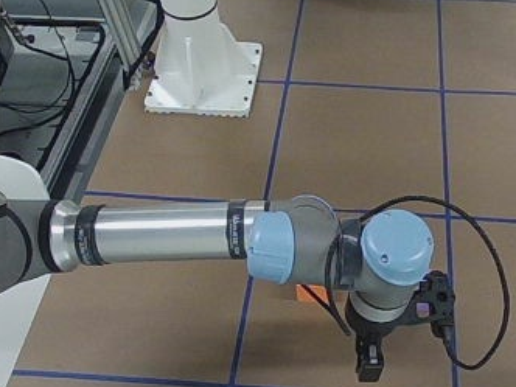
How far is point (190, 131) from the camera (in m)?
1.376
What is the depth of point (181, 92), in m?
1.429
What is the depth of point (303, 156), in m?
1.334
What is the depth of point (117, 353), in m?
1.057
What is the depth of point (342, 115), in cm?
140.6
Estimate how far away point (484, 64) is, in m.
1.521
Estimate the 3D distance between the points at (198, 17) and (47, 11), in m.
2.302
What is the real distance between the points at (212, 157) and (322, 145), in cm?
25.7
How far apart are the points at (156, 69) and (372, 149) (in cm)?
59.7
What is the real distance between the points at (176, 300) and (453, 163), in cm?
67.8
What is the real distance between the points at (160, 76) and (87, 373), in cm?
77.2
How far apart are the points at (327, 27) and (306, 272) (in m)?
1.180
